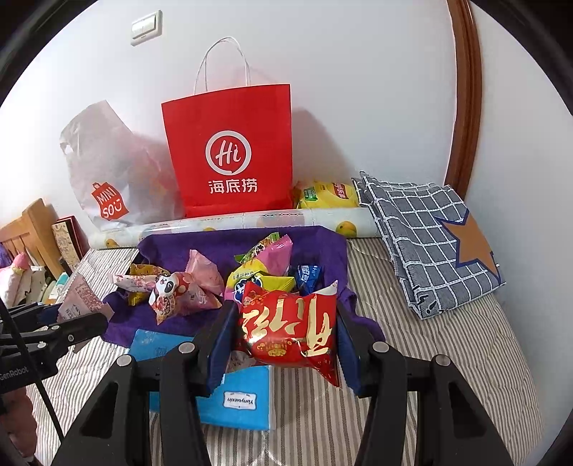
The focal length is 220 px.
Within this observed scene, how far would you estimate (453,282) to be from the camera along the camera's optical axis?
26.7cm

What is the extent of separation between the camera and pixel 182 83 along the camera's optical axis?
350mm

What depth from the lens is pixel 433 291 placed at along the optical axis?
0.257 meters

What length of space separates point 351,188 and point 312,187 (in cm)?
9.6

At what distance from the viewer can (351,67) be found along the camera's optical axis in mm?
339

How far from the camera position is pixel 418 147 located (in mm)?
444

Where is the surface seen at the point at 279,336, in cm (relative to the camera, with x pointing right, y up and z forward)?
(-0.1, -3.7, 8.8)

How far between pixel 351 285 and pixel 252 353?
0.259 metres

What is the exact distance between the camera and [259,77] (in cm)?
36.0

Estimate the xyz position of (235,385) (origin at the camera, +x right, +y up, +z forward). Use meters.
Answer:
(-0.040, -0.114, 0.155)

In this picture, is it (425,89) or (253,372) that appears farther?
(425,89)

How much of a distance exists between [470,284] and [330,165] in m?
0.396

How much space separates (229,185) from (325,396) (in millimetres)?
367

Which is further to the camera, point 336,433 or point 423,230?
point 423,230

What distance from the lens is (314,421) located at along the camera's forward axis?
0.562ft

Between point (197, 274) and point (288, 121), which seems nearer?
point (197, 274)

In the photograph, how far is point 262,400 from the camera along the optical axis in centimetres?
14.8
